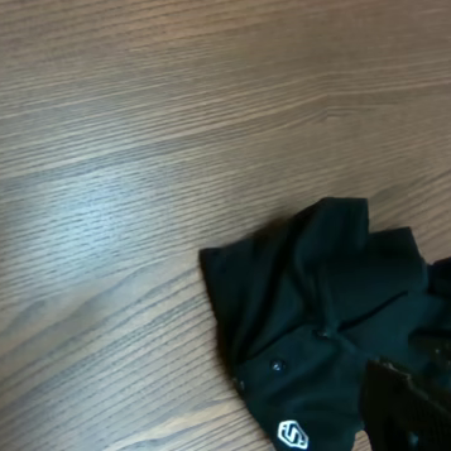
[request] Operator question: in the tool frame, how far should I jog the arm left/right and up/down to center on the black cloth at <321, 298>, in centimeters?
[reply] The sideways and vertical offset from the gripper's axis to the black cloth at <321, 298> is 11 cm right and 10 cm down.
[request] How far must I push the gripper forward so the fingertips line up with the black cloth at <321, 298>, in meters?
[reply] Measured along the approach axis, the fingertips are short of the black cloth at <321, 298> by 0.17 m.
